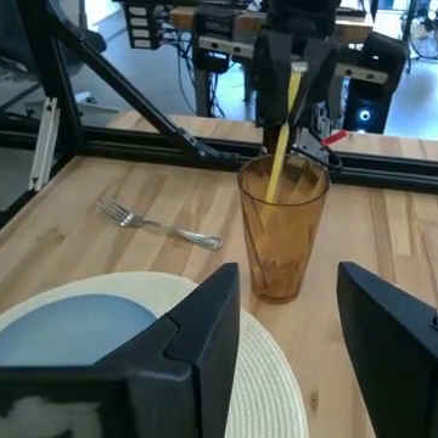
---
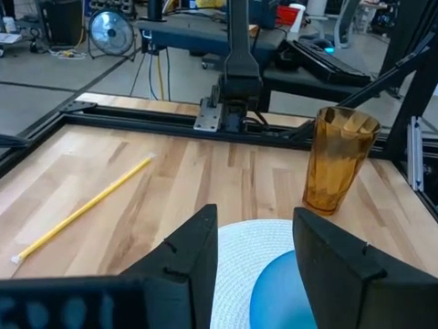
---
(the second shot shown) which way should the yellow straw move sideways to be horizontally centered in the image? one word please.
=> Right
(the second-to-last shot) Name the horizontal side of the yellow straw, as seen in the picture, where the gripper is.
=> Left
